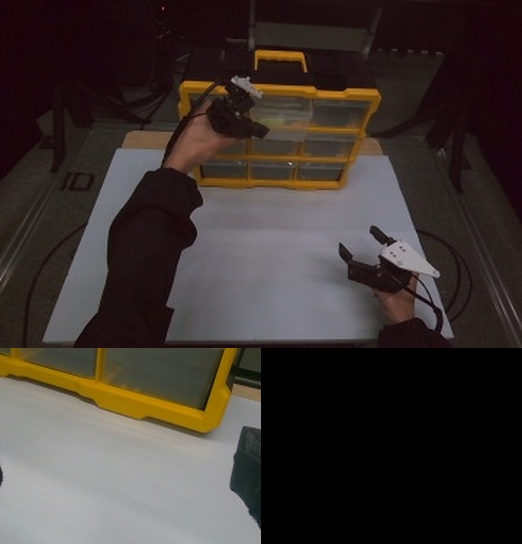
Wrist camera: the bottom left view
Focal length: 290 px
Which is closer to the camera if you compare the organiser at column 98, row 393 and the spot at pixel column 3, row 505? spot at pixel column 3, row 505
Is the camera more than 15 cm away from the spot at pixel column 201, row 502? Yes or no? yes
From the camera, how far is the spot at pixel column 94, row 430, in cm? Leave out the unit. 29.1
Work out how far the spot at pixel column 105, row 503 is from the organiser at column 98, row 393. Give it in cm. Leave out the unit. 14.4
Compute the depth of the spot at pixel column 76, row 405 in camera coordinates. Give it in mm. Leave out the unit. 326
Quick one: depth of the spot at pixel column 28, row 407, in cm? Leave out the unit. 30.8
